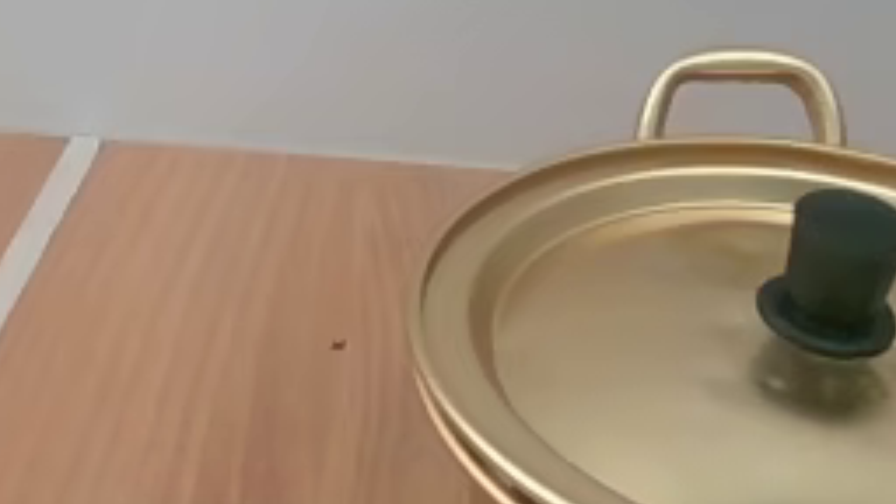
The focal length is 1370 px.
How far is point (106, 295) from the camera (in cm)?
41.8
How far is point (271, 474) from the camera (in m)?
0.35
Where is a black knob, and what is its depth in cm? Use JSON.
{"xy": [820, 306], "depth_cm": 26.9}
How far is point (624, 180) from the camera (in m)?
0.34
